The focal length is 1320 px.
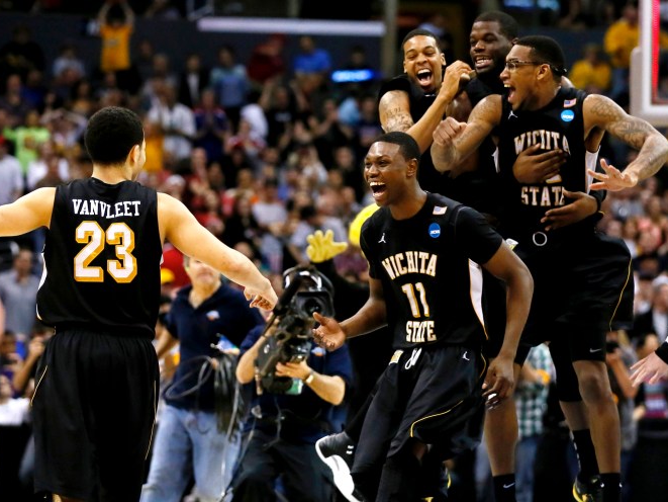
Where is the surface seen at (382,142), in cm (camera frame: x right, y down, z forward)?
(30, -66, 804)

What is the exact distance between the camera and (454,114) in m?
9.02

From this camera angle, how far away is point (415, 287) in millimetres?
7988

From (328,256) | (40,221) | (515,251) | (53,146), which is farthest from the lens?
(53,146)

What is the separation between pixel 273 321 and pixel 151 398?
6.63 ft

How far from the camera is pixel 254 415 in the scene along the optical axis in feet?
34.8

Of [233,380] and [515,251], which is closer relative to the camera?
[515,251]

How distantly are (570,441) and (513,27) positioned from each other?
262 inches

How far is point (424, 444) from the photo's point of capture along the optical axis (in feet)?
25.2

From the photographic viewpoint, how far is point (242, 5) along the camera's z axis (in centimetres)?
2617

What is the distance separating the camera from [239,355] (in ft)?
37.0

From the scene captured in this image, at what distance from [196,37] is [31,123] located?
208 inches

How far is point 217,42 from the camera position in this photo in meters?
24.8

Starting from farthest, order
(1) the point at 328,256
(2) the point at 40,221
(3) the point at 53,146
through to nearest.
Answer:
(3) the point at 53,146 > (1) the point at 328,256 > (2) the point at 40,221

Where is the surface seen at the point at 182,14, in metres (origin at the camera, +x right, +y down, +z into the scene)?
(-2.95, -4.59, 25.65)

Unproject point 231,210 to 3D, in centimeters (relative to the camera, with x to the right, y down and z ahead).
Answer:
(-144, -58, 1856)

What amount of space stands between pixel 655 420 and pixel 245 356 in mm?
6915

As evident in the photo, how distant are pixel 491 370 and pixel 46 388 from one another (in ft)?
8.36

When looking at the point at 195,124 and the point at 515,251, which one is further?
the point at 195,124

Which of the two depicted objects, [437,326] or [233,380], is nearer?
[437,326]

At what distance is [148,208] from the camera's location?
23.9ft

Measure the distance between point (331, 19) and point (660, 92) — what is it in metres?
15.7

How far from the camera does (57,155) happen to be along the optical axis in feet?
64.6
